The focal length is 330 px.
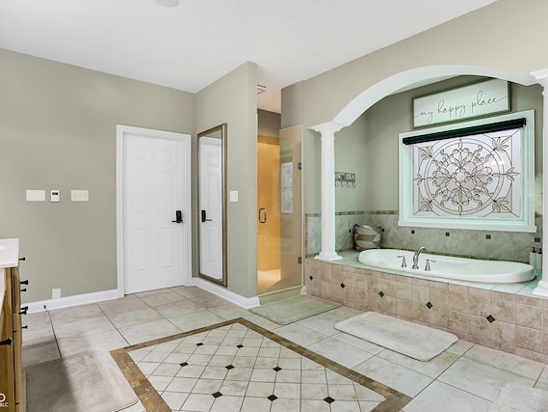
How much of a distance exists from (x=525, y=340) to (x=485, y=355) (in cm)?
29

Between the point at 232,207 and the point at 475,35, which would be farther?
the point at 232,207

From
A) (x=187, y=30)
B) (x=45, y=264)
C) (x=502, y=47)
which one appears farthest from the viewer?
(x=45, y=264)

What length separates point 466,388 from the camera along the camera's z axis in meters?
2.03

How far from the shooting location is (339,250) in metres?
4.53

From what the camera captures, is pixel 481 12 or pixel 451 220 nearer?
pixel 481 12

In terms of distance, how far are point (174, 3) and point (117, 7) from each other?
469mm

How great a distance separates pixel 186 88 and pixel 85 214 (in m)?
2.06

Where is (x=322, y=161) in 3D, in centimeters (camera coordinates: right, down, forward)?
(59, -54, 403)

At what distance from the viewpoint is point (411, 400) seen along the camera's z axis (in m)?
1.91

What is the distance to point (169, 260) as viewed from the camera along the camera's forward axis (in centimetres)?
457

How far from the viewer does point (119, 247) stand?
4.12 m

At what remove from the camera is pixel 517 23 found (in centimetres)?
241

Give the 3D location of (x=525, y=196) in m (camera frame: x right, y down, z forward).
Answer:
(2.67, -0.10, 3.41)

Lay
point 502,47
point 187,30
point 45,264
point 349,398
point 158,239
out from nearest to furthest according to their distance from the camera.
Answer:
point 349,398
point 502,47
point 187,30
point 45,264
point 158,239

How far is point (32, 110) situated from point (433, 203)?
474 centimetres

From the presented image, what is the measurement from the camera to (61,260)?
3732 millimetres

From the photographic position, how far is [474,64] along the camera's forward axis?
8.68 ft

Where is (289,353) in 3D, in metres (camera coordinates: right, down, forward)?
(0.12, 1.13, 2.54)

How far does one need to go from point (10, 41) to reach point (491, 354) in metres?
5.04

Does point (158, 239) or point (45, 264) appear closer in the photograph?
point (45, 264)

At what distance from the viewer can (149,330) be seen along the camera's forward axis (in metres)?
3.07

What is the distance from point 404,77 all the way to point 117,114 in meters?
3.31
